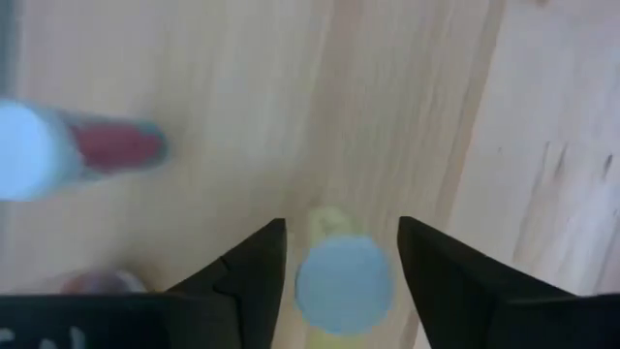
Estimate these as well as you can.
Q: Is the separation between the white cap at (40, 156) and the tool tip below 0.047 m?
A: Nope.
